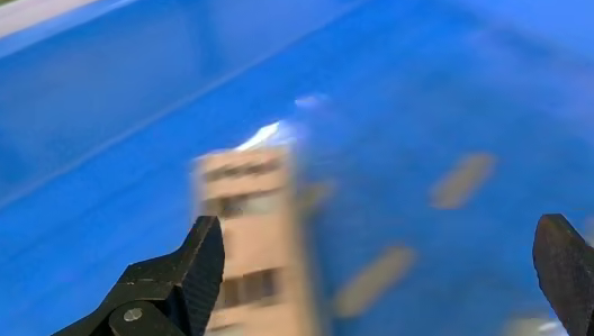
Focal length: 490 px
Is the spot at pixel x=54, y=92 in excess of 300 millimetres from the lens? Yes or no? No
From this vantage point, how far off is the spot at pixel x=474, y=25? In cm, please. It's 36.2 centimetres away.
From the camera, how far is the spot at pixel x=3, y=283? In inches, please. Looks like 9.3 inches.
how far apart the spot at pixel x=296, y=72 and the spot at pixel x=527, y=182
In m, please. The distance is about 0.164 metres.
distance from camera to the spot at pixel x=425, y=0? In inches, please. Its depth is about 15.1 inches.
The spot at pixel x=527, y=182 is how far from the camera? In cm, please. About 25.7 centimetres from the camera.
